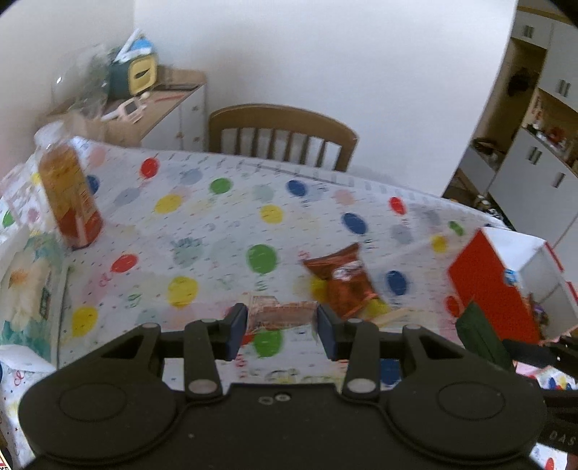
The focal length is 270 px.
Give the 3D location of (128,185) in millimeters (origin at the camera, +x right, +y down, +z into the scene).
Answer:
(-279, -109, 416)

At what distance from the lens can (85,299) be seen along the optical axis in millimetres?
257

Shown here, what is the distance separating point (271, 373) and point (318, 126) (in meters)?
0.672

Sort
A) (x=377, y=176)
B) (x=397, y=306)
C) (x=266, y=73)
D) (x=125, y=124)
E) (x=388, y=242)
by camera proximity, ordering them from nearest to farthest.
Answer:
(x=397, y=306) → (x=388, y=242) → (x=125, y=124) → (x=266, y=73) → (x=377, y=176)

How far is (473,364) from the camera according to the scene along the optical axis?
0.195 ft

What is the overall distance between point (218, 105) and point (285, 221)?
835 mm

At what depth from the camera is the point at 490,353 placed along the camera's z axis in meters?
0.146

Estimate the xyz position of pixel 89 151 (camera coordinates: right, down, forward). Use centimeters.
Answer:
(-37.4, -18.2, 39.2)

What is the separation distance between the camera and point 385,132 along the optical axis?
1.059 meters

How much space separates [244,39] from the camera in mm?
786

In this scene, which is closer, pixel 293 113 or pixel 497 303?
pixel 497 303

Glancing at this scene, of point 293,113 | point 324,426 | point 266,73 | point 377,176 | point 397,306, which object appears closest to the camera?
point 324,426

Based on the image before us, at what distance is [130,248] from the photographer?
327mm

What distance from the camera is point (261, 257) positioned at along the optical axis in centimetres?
35.8

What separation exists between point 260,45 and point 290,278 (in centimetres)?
93.0

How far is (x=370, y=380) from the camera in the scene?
0.062m

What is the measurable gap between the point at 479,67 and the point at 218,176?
3.986 ft

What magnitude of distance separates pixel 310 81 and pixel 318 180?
663 millimetres

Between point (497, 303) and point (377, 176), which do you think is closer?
point (497, 303)

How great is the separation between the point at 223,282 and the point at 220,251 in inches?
2.00

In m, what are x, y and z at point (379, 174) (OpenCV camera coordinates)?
(0.459, -0.352, 1.219)

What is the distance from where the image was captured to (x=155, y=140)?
0.594 meters

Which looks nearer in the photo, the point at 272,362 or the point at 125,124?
the point at 272,362
